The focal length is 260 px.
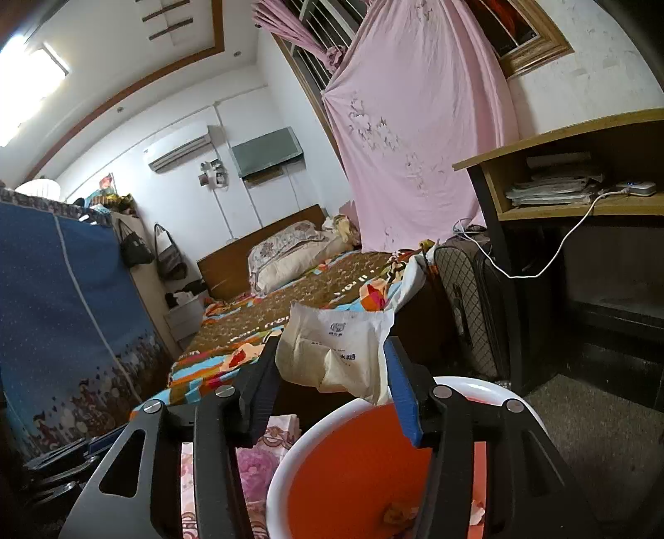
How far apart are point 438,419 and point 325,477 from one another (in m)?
0.26

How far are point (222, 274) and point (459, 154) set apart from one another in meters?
2.30

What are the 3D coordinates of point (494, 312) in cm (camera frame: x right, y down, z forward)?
(44.9, 9.8, 58.5)

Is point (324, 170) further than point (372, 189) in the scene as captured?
Yes

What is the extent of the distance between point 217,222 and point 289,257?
1.02m

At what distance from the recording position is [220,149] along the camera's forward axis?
239.4 centimetres

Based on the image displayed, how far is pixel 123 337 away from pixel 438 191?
193.7cm

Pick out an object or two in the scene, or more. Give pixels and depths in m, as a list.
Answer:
- cream packet (336, 353): 0.119 m

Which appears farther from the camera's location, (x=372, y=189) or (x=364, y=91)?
(x=372, y=189)

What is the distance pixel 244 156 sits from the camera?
2.41m

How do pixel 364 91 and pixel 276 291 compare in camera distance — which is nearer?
pixel 364 91

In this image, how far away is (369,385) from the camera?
0.11 m

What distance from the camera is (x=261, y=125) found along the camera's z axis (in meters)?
2.48

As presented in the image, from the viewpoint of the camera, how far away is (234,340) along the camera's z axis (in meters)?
1.11

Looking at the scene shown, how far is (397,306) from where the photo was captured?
705 millimetres

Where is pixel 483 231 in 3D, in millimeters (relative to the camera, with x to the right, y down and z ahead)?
(463, -136, 659)

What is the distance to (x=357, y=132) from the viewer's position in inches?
56.46

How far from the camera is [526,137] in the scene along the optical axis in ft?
1.71
